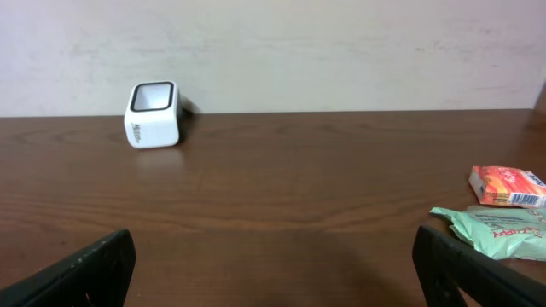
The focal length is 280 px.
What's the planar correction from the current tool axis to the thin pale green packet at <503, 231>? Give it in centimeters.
You'd move 24.9 centimeters right and 12.8 centimeters down.

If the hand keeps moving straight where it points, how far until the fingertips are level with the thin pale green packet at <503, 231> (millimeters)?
Around 162 millimeters to go.

